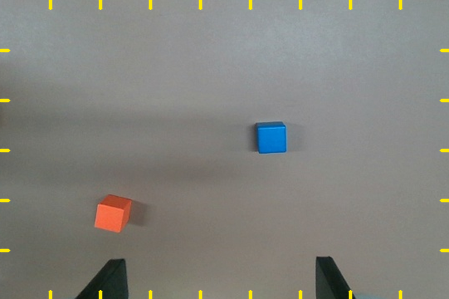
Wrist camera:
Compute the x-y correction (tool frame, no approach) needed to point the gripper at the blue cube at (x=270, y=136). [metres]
right by 0.065 meters / up by 0.029 meters
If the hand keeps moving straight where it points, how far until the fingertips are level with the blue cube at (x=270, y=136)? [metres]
approximately 0.411 meters
